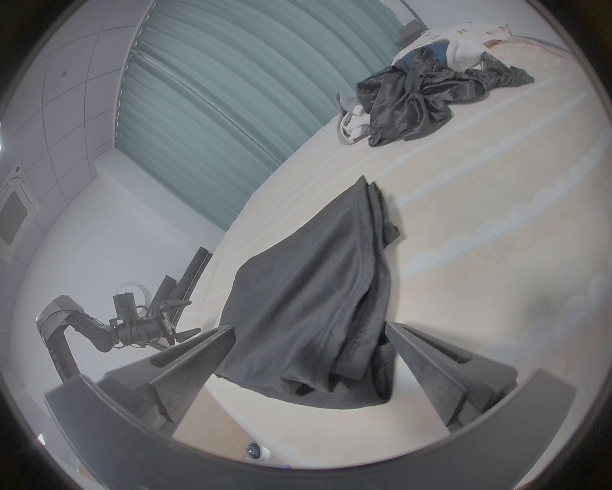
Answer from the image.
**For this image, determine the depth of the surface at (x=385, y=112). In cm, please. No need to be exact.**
Around 21 centimeters.

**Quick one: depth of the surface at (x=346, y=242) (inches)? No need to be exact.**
Depth: 6 inches.

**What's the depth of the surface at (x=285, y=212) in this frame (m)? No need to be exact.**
Approximately 0.43 meters.

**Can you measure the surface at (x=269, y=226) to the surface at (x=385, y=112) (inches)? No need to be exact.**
approx 15 inches

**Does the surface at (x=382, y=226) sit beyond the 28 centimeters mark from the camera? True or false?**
false

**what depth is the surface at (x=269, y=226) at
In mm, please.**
Its depth is about 457 millimeters.

